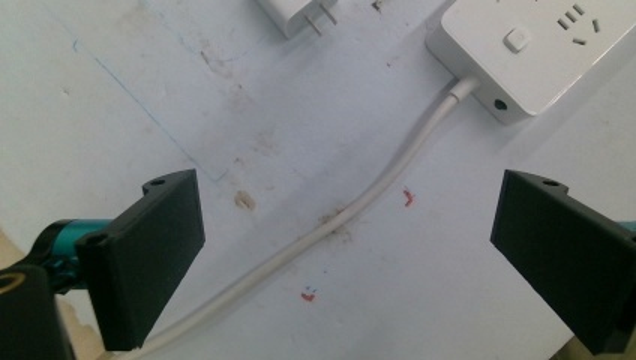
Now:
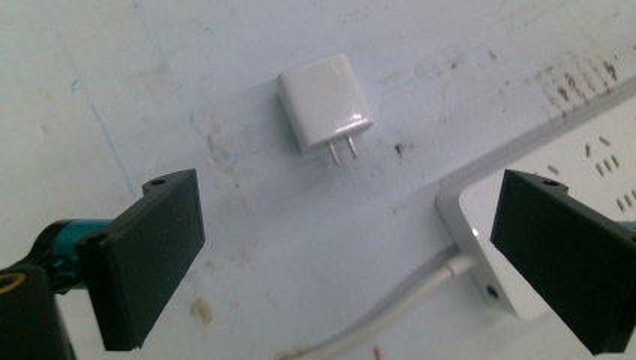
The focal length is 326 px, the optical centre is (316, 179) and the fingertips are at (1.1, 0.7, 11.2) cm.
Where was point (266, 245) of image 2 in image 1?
[281, 129]
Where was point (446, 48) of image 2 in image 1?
out of view
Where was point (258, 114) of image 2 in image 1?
[238, 16]
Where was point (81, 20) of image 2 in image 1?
out of view
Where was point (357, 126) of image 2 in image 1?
out of view
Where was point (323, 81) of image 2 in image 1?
out of view
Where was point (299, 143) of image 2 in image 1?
[281, 28]
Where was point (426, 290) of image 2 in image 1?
[436, 122]
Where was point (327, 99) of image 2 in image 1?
out of view
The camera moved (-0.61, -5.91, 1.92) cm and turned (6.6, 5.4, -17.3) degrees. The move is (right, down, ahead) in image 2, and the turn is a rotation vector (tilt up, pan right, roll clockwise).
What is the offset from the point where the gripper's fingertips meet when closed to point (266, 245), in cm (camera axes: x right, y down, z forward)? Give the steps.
Match in image 1: (281, 129)
Lens distortion: small
Corrected for the turn = (281, 129) rotated by (-6.6, -5.4, 17.3) degrees = (262, 153)
Shift in y = 153 - 245 = -92 px
Pixels from centre = 153 - 179 = -26 px
Depth = (focal length * move down - pixels from centre * move ahead) / shift = (326 * (-5.91) - (-26) * 1.92) / (-92) = (-1926.66 - (-49.92)) / (-92) = -1876.74 / (-92) = 20.4 cm
Right of the camera = (x - centre x) * depth / focal length = (266 - 316) * 20.4 / 326 = -3.1 cm
Down from the camera = (y - centre y) * depth / focal length = (245 - 179) * 20.4 / 326 = 4.1 cm
From the fingertips = (right, down, depth) - fingertips = (-3.1, 4.1, 20.4) - (1.1, 0.7, 11.2) = (-4.2, 3.4, 9.2) cm
Between the fingers? no
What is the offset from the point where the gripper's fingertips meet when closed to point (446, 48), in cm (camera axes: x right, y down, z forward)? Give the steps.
Match in image 1: out of view, so can't triangulate
Depth by eye ~ 23.6 cm
Right of the camera = (x - centre x) * depth / focal length = (446 - 316) * 23.6 / 326 = 9.4 cm
Down from the camera = (y - centre y) * depth / focal length = (48 - 179) * 23.6 / 326 = -9.5 cm
From the fingertips = (right, down, depth) - fingertips = (9.4, -9.5, 23.6) - (1.1, 0.7, 11.2) = (8.3, -10.2, 12.4) cm
Between the fingers? no
